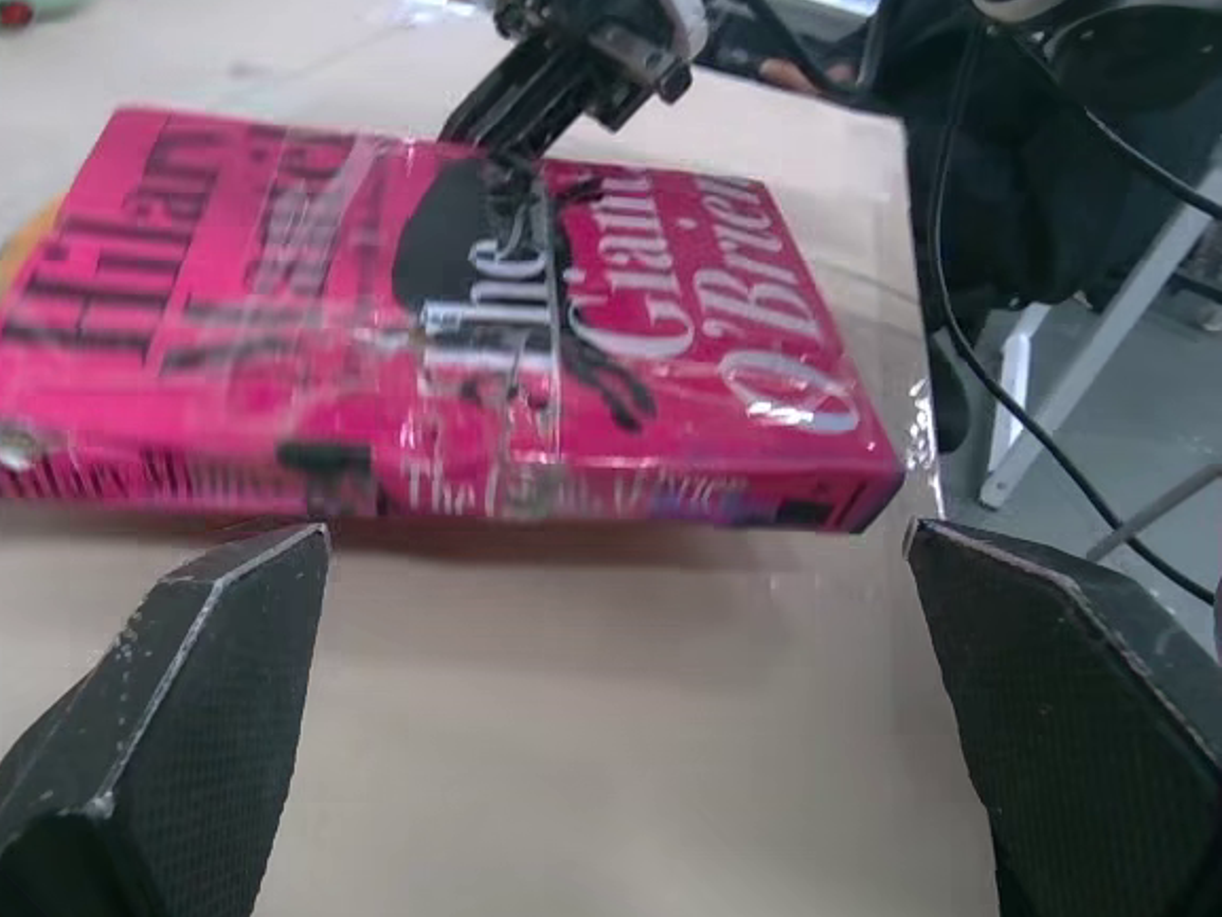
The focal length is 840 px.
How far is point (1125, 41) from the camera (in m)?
0.311
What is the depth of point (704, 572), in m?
0.245
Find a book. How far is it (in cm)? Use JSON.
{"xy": [263, 318], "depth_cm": 21.2}
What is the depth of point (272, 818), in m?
0.081
